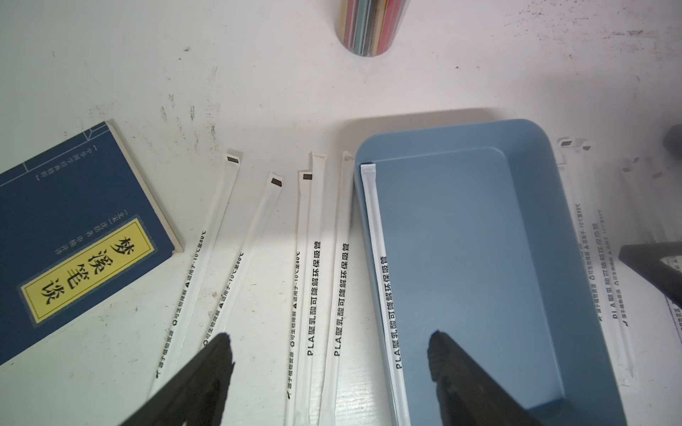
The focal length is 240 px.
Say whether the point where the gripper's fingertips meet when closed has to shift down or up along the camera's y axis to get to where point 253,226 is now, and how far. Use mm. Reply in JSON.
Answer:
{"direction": "up", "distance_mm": 36}

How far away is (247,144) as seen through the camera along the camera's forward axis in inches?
8.99

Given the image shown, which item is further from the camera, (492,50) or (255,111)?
(492,50)

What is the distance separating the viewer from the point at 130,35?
0.762 ft

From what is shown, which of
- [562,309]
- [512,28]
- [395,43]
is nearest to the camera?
[562,309]

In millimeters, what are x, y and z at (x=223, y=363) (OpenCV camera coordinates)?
(-38, 48, 80)

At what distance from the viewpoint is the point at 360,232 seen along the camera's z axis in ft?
0.744

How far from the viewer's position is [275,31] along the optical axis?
9.87 inches

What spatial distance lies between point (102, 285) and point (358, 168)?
0.227m

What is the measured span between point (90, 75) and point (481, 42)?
0.409m

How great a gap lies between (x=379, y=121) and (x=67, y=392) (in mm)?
338

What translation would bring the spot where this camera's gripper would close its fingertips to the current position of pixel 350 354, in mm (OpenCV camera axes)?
(11, 69, 115)

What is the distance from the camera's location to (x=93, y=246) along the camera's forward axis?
19.1cm

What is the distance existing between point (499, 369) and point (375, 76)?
296 mm

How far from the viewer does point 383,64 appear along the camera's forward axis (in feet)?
0.850

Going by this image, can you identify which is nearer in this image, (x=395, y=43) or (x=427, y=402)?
(x=427, y=402)

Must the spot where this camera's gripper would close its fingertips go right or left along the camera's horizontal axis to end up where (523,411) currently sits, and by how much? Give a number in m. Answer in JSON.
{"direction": "right", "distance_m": 0.048}

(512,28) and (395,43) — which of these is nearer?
(395,43)

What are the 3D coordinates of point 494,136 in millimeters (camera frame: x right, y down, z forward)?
(158, -70, 239)

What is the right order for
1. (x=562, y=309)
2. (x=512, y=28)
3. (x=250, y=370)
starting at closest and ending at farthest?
(x=250, y=370) < (x=562, y=309) < (x=512, y=28)

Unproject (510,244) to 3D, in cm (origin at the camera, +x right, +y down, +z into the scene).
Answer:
(17.5, 3.3, 24.2)

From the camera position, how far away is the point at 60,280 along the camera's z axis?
184mm

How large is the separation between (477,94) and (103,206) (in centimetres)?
37.7

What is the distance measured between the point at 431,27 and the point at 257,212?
10.83 inches

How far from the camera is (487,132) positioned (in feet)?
0.763

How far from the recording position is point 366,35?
233mm

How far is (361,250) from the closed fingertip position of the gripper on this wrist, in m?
0.132
